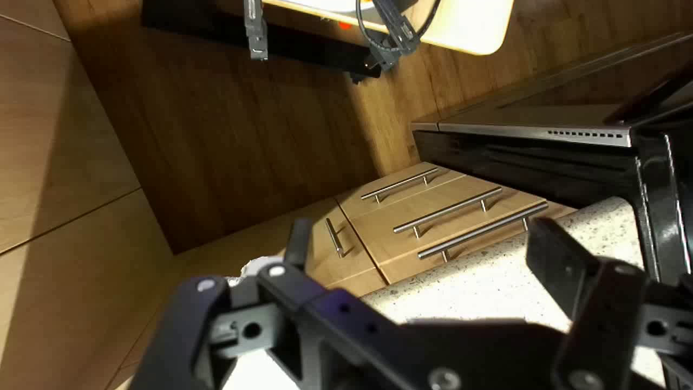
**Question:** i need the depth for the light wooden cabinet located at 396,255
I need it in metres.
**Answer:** I'd say 0.635 m.

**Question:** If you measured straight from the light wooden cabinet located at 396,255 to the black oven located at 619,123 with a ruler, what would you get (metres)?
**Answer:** Close to 0.356 m.

